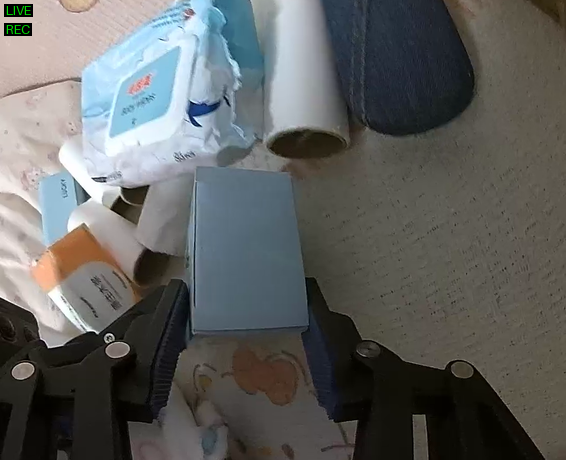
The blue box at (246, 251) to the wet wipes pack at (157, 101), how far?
11 cm

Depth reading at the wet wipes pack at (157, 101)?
16 cm

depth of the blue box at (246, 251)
11 cm

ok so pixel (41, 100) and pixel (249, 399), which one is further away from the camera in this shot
pixel (41, 100)

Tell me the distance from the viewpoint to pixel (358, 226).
15 cm

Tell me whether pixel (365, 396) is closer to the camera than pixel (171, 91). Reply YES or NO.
YES

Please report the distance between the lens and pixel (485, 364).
10 cm

